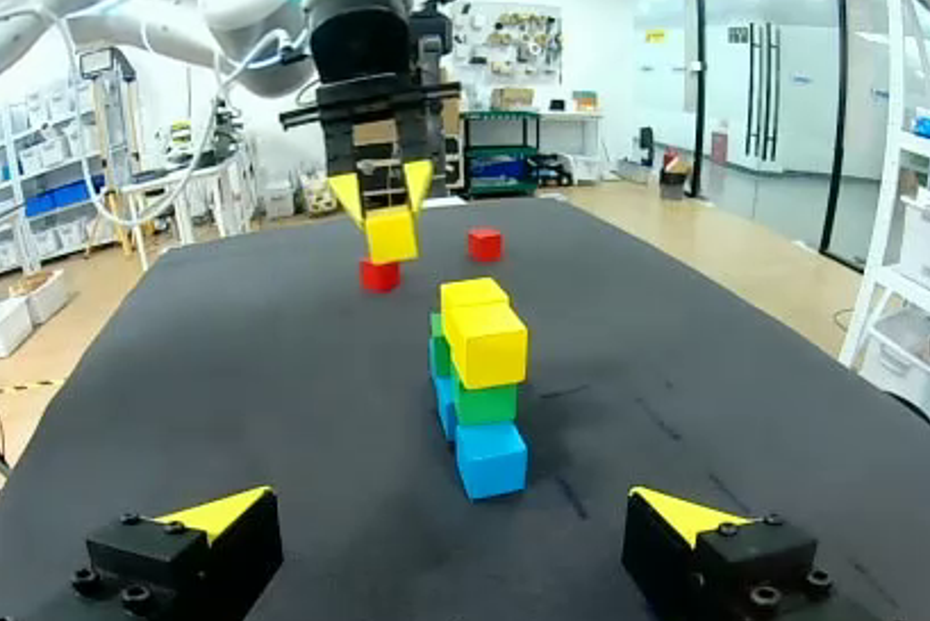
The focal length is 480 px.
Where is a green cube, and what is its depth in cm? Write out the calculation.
Location: (478, 406)
Endpoints: (458, 401), (517, 401)
Size in pixels = 517 - 458 = 59 px
Actual size ≈ 3.1 cm
Distance from the camera = focal length · actual size / size in pixels = 480 · 3.1 / 59 = 25.2 cm
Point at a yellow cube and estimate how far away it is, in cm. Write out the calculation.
Location: (487, 337)
Endpoints: (482, 306), (494, 385)
Size in pixels = √((494 - 482)² + (385 - 306)²) = 80 px
Actual size ≈ 3.8 cm
Distance from the camera = focal length · actual size / size in pixels = 480 · 3.8 / 80 = 22.8 cm
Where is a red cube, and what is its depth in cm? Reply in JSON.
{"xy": [487, 242], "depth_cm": 54.5}
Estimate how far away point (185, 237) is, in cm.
255.3
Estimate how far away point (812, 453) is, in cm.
24.5
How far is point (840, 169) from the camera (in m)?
2.547
